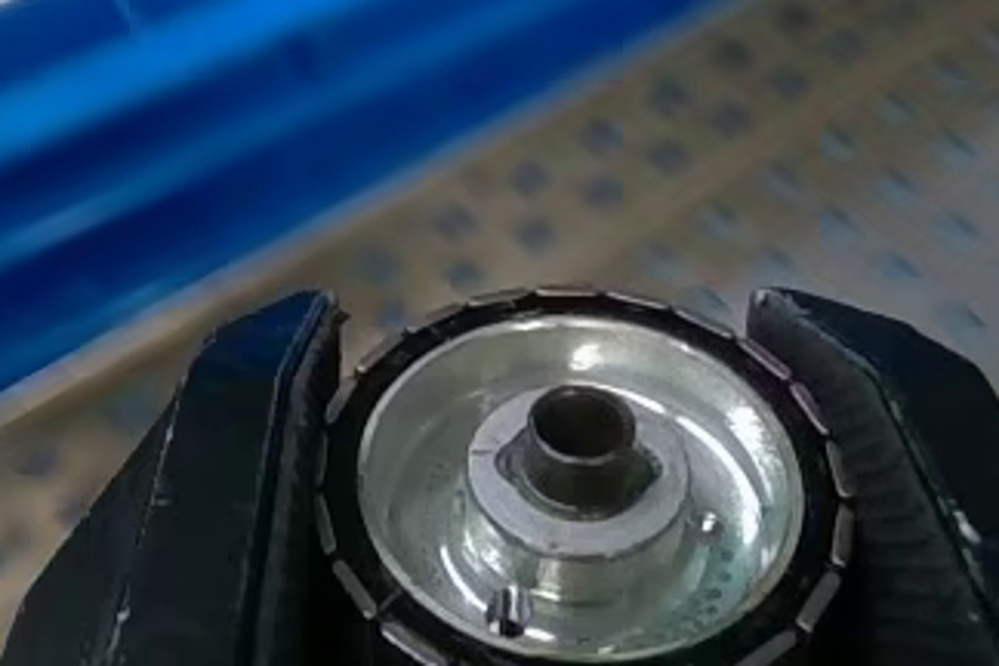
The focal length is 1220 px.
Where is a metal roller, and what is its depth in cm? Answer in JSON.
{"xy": [587, 519], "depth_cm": 7.4}
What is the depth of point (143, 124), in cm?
20.1
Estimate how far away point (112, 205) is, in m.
0.203
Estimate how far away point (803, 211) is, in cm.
21.0
